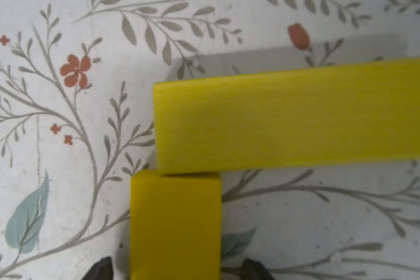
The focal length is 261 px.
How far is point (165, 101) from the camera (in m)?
0.09
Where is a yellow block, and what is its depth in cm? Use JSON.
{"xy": [175, 222], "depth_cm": 8.5}
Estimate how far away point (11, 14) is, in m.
0.11
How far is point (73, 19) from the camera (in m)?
0.10
